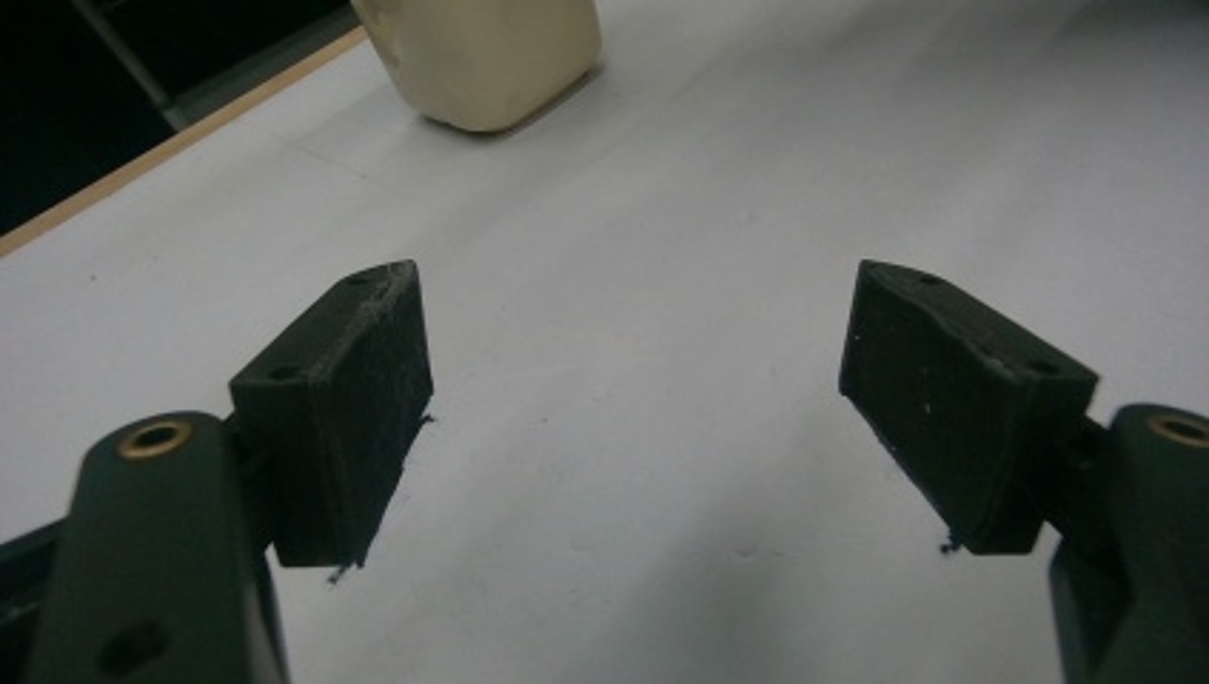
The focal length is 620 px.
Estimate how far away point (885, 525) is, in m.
0.126
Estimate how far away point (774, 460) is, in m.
0.141
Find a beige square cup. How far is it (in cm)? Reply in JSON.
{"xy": [486, 58], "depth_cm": 24.1}
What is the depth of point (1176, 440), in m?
0.067
